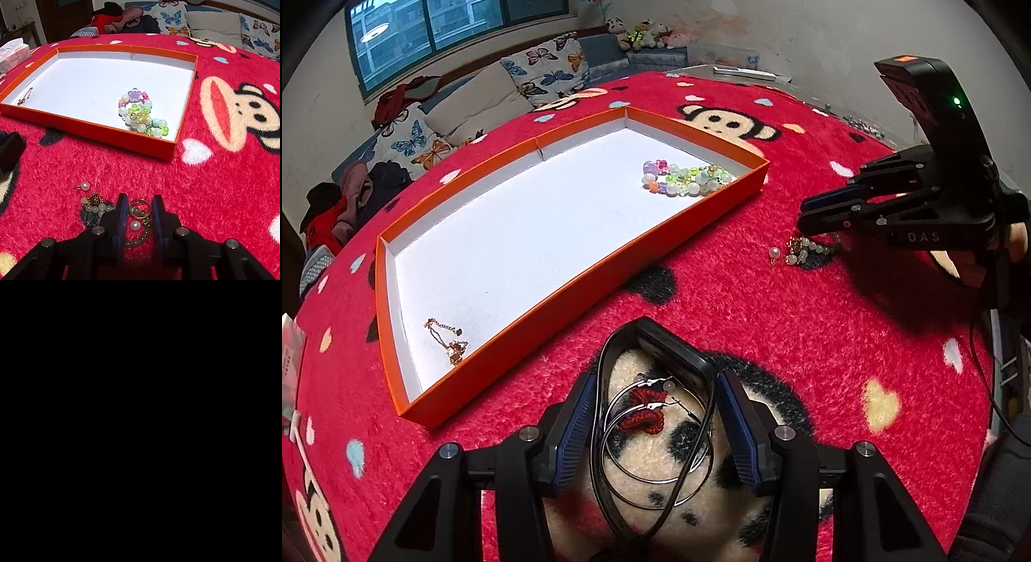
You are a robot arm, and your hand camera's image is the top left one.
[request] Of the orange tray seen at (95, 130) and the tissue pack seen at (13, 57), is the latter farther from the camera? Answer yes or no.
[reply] Yes.
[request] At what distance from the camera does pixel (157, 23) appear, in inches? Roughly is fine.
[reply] The depth is 49 inches.
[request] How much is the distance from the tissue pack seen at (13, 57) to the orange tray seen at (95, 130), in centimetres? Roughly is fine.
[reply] My estimate is 48 centimetres.
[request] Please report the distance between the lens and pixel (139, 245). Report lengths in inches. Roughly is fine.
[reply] Around 4 inches.
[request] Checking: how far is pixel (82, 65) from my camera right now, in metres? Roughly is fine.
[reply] The camera is 0.28 metres from pixel (82, 65).
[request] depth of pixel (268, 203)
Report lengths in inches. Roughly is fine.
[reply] Close to 4 inches.
